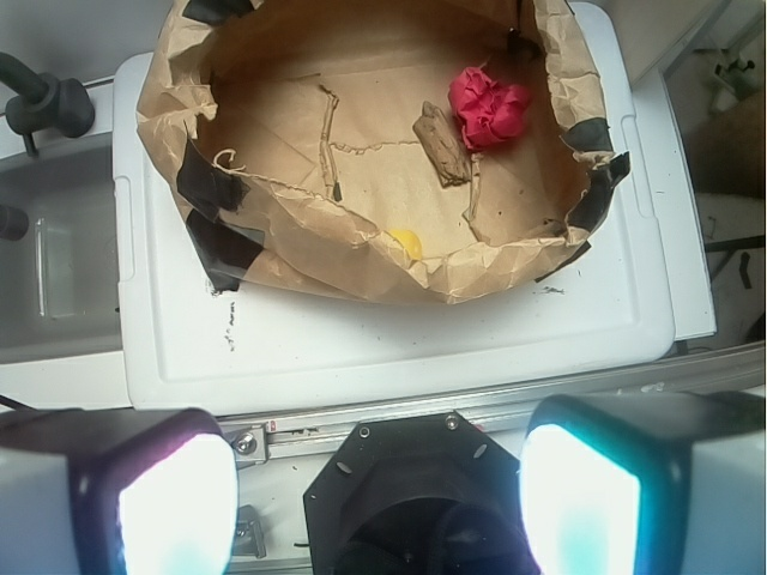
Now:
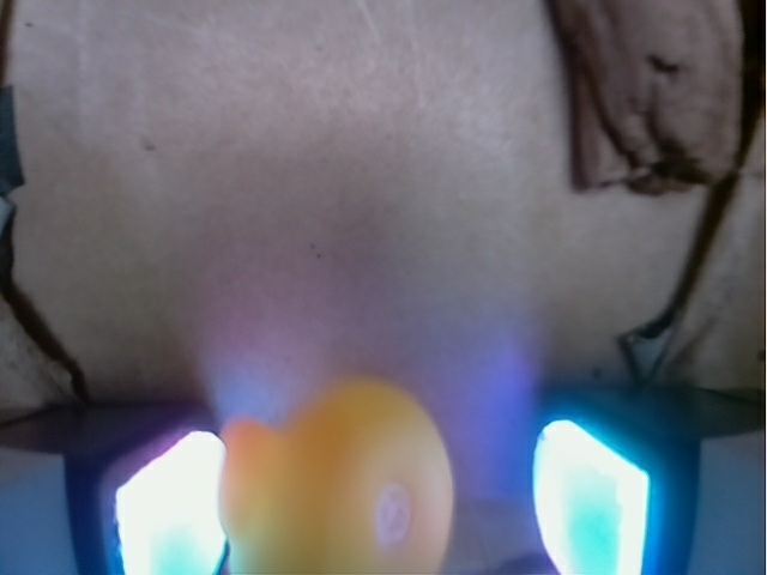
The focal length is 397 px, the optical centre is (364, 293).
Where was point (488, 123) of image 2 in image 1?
[422, 179]
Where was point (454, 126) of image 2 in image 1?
[417, 181]
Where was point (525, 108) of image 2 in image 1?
[429, 176]
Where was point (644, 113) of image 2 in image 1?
[444, 171]
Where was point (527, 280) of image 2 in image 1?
[437, 205]
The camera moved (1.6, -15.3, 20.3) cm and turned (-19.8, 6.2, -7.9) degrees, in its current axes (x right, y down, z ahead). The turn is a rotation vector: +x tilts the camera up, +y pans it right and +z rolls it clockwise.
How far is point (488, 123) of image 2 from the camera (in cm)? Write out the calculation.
In image 1: (422, 179)
Lens distortion: small
Corrected for the turn = (422, 179) rotated by (19.8, -6.2, 7.9) degrees = (413, 18)
Disparity in y = 18 - 123 = -105 px
Pixels from centre = 18 - 293 = -275 px
Depth = (focal length · move down - pixels from centre · move ahead) / disparity = (397 · (-15.3) - (-275) · 20.3) / (-105) = (-6074.1 - (-5582.5)) / (-105) = -491.6 / (-105) = 4.7 cm
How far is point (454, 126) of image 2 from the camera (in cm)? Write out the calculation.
In image 1: (417, 181)
Lens distortion: small
Corrected for the turn = (417, 181) rotated by (19.8, -6.2, 7.9) degrees = (407, 20)
Disparity in y = 20 - 126 = -106 px
Pixels from centre = 20 - 293 = -273 px
Depth = (focal length · move down - pixels from centre · move ahead) / disparity = (397 · (-15.3) - (-273) · 20.3) / (-106) = (-6074.1 - (-5541.9)) / (-106) = -532.2 / (-106) = 5.0 cm
